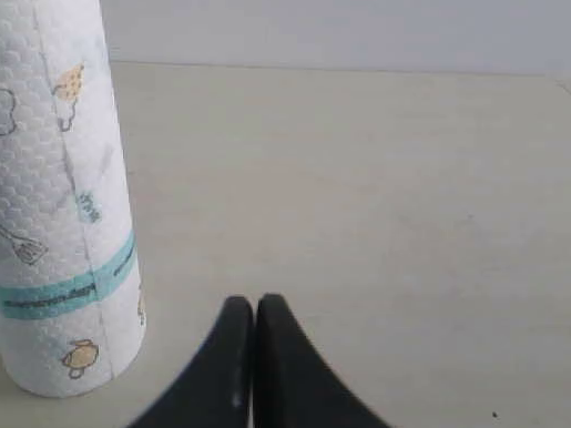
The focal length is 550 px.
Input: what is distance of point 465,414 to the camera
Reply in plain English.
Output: That's 11.9 inches.
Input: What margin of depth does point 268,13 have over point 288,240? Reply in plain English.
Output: That's about 8.5 inches.
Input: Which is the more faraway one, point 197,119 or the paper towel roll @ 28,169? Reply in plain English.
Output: Point 197,119 sits farther back.
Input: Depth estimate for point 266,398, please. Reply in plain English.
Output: It's about 3.6 inches away.
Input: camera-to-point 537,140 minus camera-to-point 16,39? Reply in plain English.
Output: Roughly 14.3 inches.
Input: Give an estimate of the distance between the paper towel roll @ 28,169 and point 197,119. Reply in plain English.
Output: Straight line: 13.7 inches.
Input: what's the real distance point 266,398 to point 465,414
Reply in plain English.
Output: ~9.6 inches
